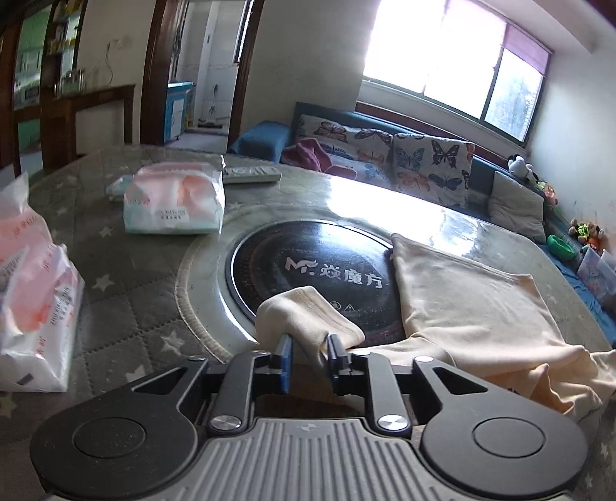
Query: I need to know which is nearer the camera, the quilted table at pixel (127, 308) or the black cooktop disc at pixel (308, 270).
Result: The quilted table.
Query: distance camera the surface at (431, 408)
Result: Maybe 6.9 cm.
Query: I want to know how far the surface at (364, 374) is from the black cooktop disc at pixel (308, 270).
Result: Around 22.4 cm, point to point.
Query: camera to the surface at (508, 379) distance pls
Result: About 20.8 cm from the camera.
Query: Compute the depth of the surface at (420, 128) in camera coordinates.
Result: Depth: 206.5 cm.
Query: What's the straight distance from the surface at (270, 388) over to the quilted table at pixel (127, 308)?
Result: That's roughly 18.9 cm.
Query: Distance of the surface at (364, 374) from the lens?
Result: Approximately 9.6 cm.
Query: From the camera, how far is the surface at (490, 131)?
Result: Close to 222.8 cm.
